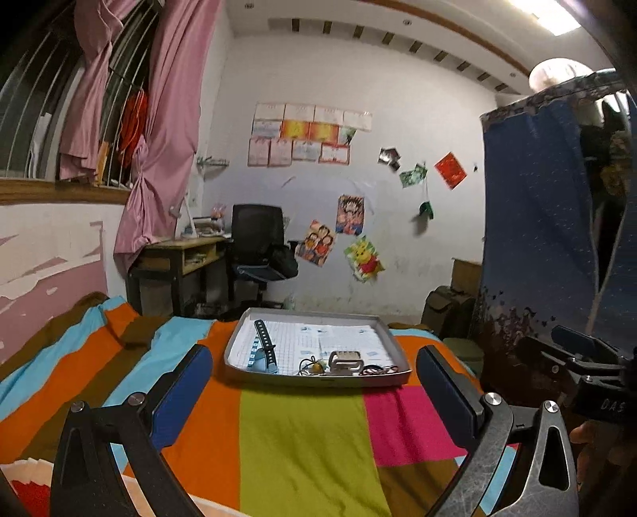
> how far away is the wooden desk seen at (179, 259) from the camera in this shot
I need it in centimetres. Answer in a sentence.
The camera is 105.7 cm from the wooden desk seen at (179, 259).
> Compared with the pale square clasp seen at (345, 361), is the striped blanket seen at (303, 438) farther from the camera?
No
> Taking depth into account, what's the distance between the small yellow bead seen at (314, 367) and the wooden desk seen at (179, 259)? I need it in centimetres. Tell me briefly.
Best guess: 93.2 cm.
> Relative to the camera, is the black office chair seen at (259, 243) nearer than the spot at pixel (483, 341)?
No
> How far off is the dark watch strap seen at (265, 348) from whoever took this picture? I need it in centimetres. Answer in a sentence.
I'd say 39.3 cm.
